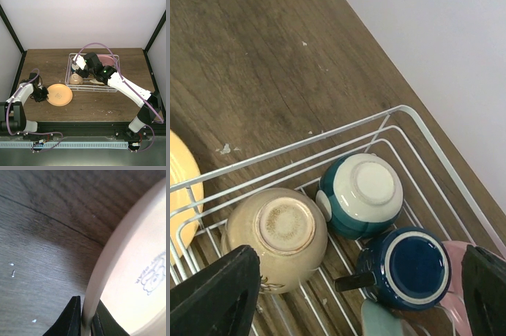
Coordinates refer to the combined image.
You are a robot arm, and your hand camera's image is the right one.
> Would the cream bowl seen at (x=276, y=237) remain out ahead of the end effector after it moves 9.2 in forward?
nope
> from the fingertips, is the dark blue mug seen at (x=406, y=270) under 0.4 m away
yep
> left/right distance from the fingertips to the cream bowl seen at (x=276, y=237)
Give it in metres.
0.081 m left, approximately.
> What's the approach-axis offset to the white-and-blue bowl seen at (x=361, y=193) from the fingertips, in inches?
About 8.4 in.
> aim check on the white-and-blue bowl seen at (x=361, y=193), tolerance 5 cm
nope
